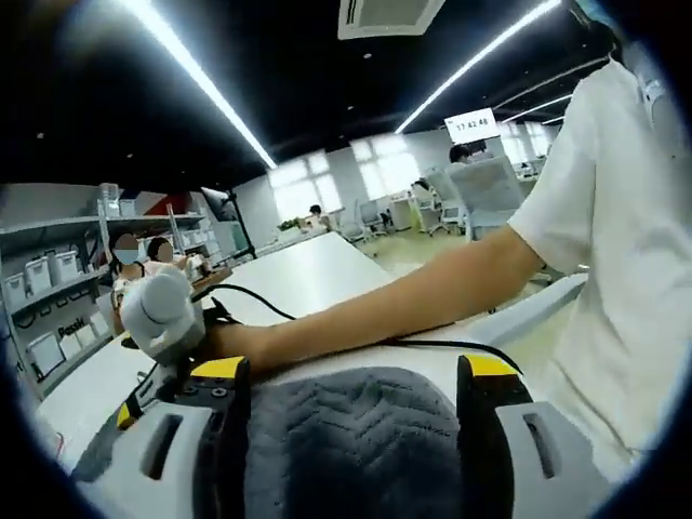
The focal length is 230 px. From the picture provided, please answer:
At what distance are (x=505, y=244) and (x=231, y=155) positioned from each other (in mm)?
4555

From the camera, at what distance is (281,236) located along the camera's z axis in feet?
11.365

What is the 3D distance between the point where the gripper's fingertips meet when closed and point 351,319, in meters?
0.079

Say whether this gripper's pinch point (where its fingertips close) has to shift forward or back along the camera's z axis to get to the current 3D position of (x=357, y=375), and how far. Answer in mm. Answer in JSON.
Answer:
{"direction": "forward", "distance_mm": 33}

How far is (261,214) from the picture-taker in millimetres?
5116

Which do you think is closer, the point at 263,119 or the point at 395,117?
the point at 263,119

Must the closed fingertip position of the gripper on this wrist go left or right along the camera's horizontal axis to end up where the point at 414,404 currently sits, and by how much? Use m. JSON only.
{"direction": "right", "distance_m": 0.041}

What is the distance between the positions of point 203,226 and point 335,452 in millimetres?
4915

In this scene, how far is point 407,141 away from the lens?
5090 mm

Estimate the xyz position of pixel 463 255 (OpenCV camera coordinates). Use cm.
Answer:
(11.6, -0.4, 21.4)

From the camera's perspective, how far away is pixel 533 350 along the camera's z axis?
0.190 metres

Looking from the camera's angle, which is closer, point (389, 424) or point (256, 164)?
point (389, 424)

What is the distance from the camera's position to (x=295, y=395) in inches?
6.04

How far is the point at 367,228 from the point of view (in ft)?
17.148

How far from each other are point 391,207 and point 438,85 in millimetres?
2967

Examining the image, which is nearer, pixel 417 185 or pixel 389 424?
pixel 389 424

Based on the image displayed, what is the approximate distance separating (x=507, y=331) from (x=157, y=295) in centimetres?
38.7

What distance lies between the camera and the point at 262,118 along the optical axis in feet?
9.158

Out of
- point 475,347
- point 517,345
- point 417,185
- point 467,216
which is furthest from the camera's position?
point 417,185

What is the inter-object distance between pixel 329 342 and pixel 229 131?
372.8 centimetres

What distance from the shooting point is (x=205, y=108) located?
1.921 metres

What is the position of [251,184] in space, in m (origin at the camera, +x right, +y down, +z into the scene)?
(-2.437, -1.850, 5.048)

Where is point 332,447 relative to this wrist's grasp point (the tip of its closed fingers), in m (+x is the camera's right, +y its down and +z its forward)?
(-0.008, 0.056, -0.028)

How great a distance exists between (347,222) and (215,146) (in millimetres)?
3306

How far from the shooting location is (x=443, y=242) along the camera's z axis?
3340 mm

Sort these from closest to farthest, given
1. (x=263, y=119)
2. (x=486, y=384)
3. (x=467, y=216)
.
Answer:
(x=486, y=384), (x=467, y=216), (x=263, y=119)

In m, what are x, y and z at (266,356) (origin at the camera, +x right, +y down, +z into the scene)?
(-0.080, 0.092, 0.194)
